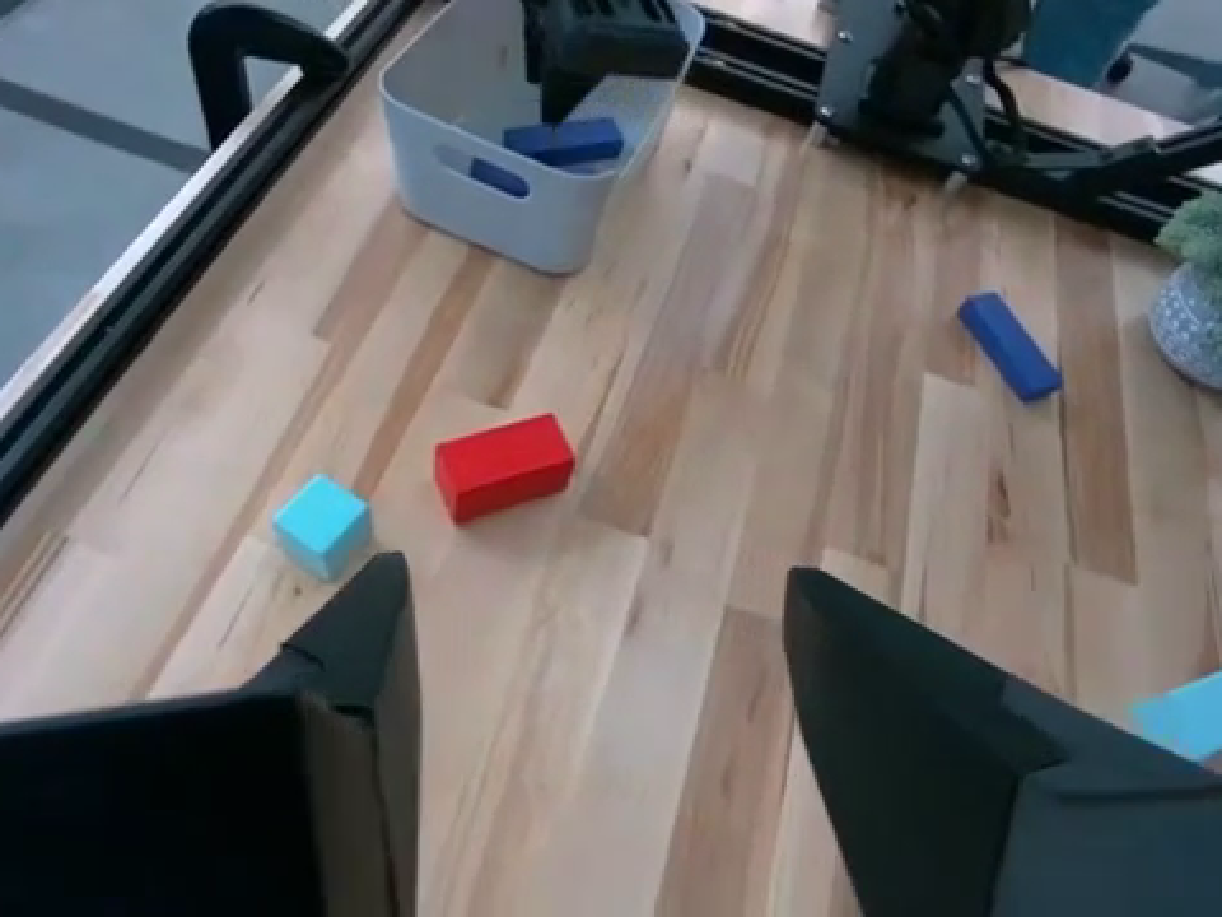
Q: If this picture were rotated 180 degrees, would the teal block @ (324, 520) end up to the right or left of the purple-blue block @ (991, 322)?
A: right
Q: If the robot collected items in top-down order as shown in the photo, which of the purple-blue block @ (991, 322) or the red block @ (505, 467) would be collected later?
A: the red block
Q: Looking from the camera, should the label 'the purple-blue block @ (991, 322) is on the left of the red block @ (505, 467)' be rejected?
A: yes
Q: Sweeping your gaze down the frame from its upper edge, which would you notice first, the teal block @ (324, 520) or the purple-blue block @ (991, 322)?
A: the purple-blue block
